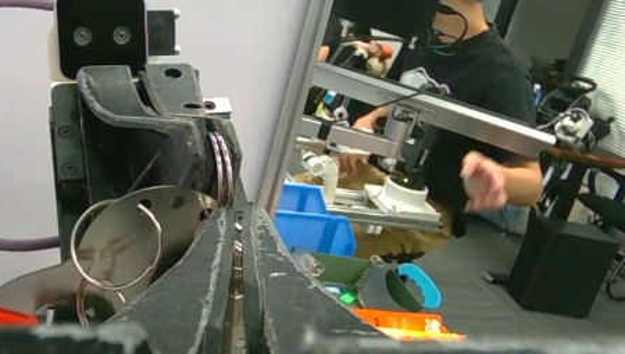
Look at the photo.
**Question:** What's the range from the camera to point (x=3, y=57) (meters)? Round it.
**Answer:** about 0.73 meters

**Question:** Estimate the distance that separates point (x=97, y=274) and point (x=90, y=152). (Unit: meters) Round it.
**Answer:** about 0.06 meters

**Question:** Camera distance of point (x=90, y=152) (meters)? Round it.
**Answer:** about 0.22 meters

**Question:** which of point (x=97, y=274) and point (x=250, y=54) does the camera see from farther away
**Answer:** point (x=250, y=54)

**Question:** What is the distance between the camera and point (x=129, y=207) (meters)? Round it.
**Answer:** about 0.17 meters

**Question:** I want to know how far point (x=285, y=190) is from the camera. (Unit: meters) Round it.
**Answer:** about 1.23 meters

